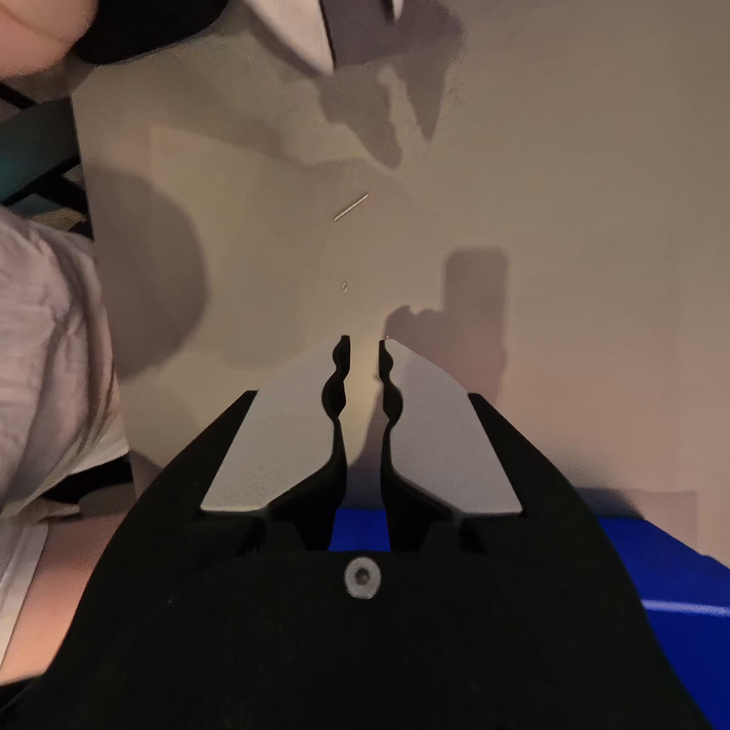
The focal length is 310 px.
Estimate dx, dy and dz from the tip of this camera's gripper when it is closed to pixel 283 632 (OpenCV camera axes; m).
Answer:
(-0.011, 0.048, -0.100)

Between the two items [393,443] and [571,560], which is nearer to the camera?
[571,560]

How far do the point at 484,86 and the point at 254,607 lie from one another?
13.56 inches

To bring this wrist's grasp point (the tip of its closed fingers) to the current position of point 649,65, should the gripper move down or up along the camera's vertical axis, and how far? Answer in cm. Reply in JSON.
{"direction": "up", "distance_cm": 20.9}

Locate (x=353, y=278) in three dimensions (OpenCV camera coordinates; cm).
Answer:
(-1.1, -7.8, 27.5)

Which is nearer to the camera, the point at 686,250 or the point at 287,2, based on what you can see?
the point at 287,2

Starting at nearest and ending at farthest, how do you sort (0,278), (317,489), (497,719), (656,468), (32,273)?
(497,719)
(317,489)
(656,468)
(0,278)
(32,273)

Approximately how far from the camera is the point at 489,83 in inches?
9.59

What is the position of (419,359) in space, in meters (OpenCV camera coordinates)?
(0.019, -0.002, 0.109)

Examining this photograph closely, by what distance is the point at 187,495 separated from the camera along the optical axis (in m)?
0.06

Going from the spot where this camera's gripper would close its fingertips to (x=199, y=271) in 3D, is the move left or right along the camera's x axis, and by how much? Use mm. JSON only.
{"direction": "left", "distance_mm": 162}

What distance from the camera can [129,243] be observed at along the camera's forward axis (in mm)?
310

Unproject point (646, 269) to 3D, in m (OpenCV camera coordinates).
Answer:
(0.218, -0.074, 0.236)

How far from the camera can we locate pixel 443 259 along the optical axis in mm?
261

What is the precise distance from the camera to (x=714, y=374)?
0.23m

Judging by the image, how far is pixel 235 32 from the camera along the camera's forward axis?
0.27m

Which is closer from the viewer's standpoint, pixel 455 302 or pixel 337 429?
pixel 337 429

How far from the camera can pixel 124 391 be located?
1.068 ft

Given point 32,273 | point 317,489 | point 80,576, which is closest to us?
point 317,489

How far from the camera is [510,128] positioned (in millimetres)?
244

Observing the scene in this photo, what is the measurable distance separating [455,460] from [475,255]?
0.23 m

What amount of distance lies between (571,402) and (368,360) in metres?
0.17

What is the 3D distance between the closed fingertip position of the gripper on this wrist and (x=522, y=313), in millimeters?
176

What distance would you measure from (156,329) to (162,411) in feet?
0.28

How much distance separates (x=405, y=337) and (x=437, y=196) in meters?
0.12

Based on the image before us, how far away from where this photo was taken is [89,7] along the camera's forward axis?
0.846 ft

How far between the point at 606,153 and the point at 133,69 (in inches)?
16.81
